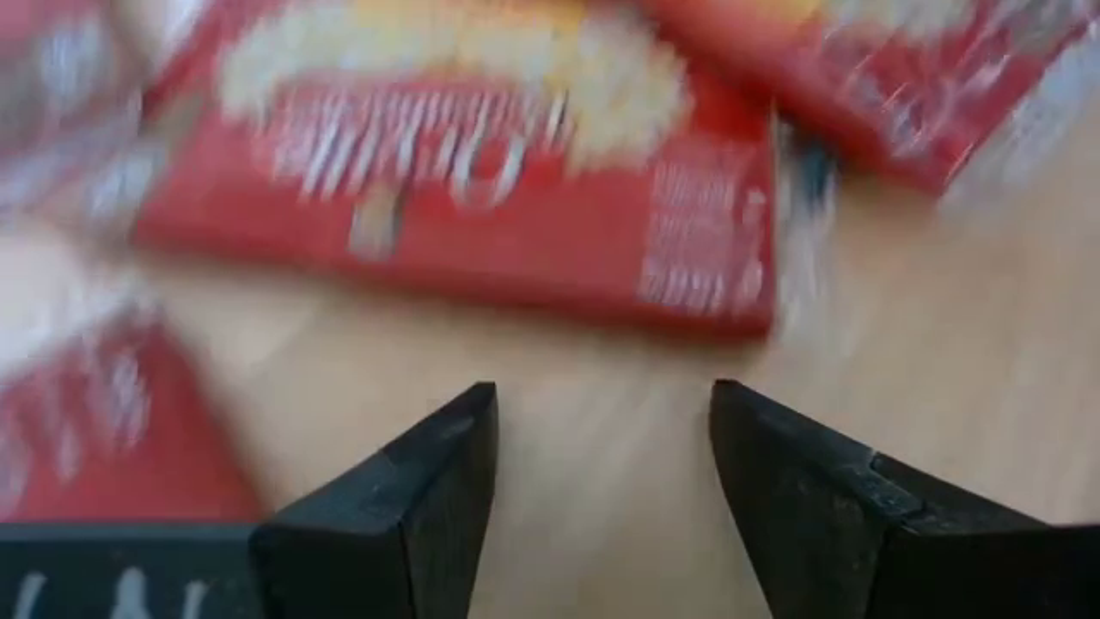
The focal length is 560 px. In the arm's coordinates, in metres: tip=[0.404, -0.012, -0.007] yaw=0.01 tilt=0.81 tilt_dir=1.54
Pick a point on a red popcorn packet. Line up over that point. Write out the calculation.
Red popcorn packet: pixel (941, 85)
Going straight down, the gripper lands at: (605, 412)
Error right in the picture ≈ 0.079 m
Error up in the picture ≈ 0.071 m
Picture right, in the arm's axes = (cos(yaw), sin(yaw)) = (cos(0.01), sin(0.01)) = (1.000, 0.010)
Picture up, in the arm's axes = (-sin(yaw), cos(yaw)) = (-0.010, 1.000)
Move = error right × picture right + error up × picture up = 0.079 × (1.000, 0.010) + 0.071 × (-0.010, 1.000) = (0.078, 0.072) m
Target = tip + move = (0.404, -0.012) + (0.078, 0.072) = (0.482, 0.060) m
Distance to move = √(0.078² + 0.072²) = 0.106 m
Lined up before moving (within 0.02 m)? 0.106 ≥ 0.02, so no
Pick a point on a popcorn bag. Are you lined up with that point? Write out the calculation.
Popcorn bag: pixel (475, 148)
Going straight down, the gripper lands at: (605, 412)
Error right in the picture ≈ -0.026 m
Error up in the picture ≈ 0.053 m
Picture right, in the arm's axes = (cos(yaw), sin(yaw)) = (cos(0.01), sin(0.01)) = (1.000, 0.010)
Picture up, in the arm's axes = (-sin(yaw), cos(yaw)) = (-0.010, 1.000)
Move = error right × picture right + error up × picture up = -0.026 × (1.000, 0.010) + 0.053 × (-0.010, 1.000) = (-0.027, 0.053) m
Target = tip + move = (0.404, -0.012) + (-0.027, 0.053) = (0.377, 0.041) m
Distance to move = √((-0.027)² + 0.053²) = 0.059 m
Lined up (within 0.02 m)? 0.059 ≥ 0.02, so no
